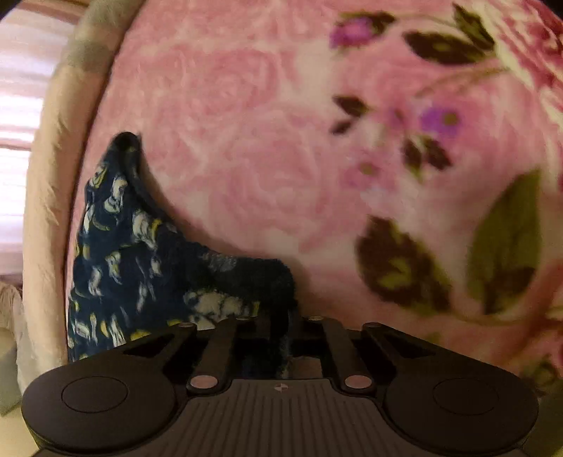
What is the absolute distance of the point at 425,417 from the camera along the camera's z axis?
41 millimetres

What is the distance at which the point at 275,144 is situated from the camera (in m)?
0.190

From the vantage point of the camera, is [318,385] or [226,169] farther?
[226,169]

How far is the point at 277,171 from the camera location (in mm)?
190

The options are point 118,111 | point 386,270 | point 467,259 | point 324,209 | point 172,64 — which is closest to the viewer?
point 467,259

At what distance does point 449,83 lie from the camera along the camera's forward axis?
0.384 feet

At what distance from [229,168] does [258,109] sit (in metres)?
0.057

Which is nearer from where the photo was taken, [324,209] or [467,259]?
[467,259]

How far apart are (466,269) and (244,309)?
0.134 meters

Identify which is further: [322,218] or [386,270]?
[322,218]

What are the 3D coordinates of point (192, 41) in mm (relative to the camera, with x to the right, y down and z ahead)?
(-115, -266, 251)

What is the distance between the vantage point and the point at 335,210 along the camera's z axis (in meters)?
0.167

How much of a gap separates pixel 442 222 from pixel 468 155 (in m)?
0.044

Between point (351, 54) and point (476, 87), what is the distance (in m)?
0.093

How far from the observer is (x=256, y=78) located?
198mm

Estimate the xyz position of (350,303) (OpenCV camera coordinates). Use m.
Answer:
(0.045, 0.037, 0.162)

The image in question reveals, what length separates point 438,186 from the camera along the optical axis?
130mm

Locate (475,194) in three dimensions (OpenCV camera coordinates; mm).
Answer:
(110, -29, 118)

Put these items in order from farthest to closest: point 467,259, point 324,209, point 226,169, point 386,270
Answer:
point 226,169 > point 324,209 > point 386,270 > point 467,259

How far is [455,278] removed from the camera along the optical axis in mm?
126

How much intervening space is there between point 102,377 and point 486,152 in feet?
0.648

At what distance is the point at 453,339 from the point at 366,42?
0.211 metres

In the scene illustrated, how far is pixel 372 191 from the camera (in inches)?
6.01
